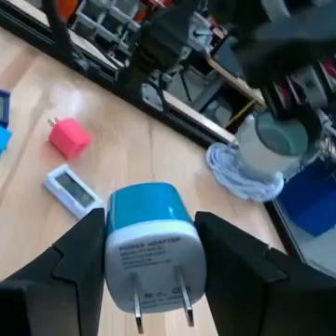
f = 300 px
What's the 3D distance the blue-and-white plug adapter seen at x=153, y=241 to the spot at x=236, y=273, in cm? It comes to 2 cm.
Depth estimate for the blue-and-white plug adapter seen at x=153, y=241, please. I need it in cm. It's 8 cm away.
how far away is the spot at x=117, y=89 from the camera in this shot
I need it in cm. 57 cm or so.
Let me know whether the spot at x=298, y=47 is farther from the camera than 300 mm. Nope.
